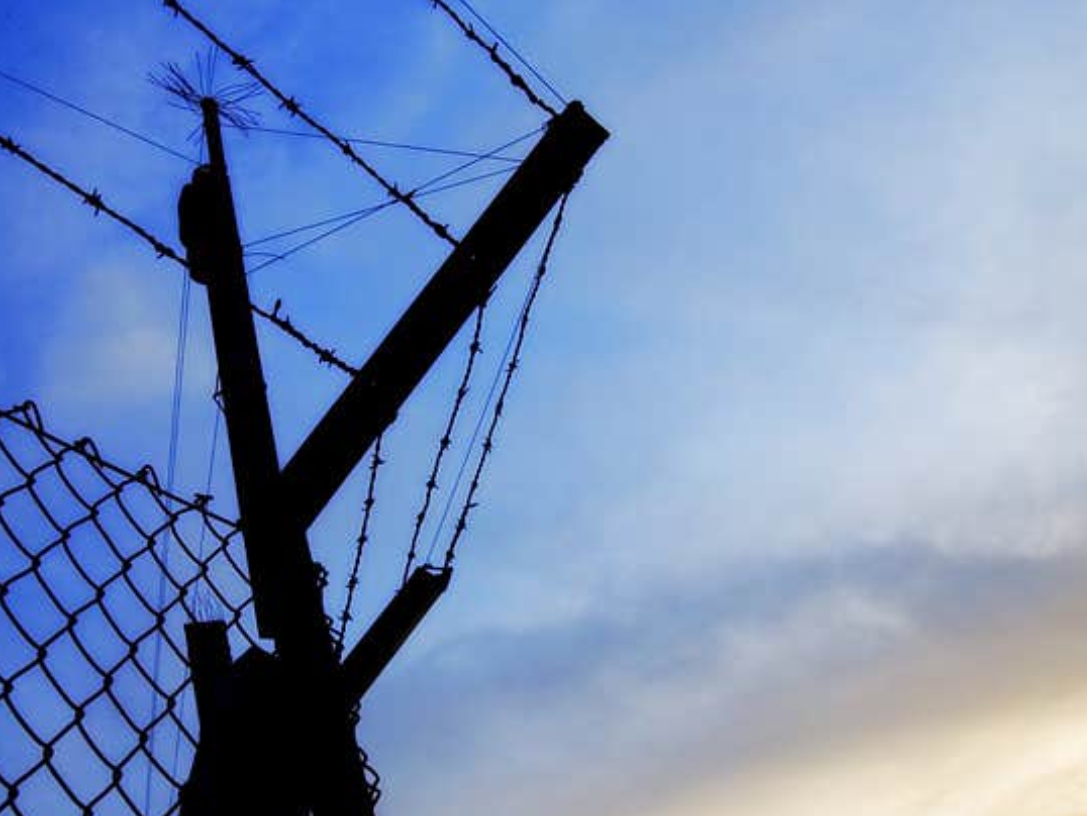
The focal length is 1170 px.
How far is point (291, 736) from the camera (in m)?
1.158
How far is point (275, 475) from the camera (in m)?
1.324
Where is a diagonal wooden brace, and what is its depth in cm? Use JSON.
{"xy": [437, 312], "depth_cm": 137.5}
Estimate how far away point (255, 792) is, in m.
1.090
